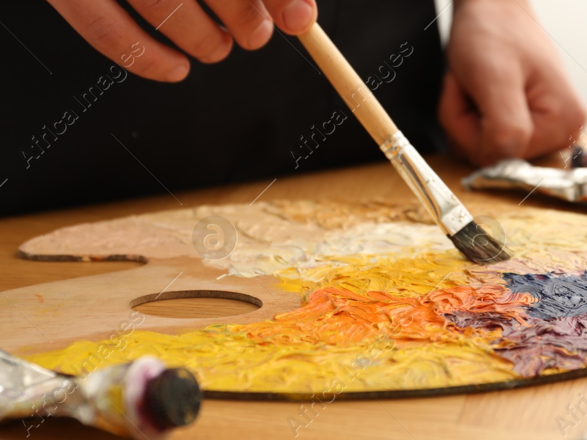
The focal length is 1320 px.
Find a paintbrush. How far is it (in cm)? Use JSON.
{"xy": [402, 153], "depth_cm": 58.1}
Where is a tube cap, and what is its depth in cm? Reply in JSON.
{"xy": [172, 398], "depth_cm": 39.3}
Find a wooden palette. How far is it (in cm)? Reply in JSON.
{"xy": [359, 298], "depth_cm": 50.7}
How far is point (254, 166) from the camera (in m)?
0.746
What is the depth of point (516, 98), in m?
0.754
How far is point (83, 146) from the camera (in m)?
0.678
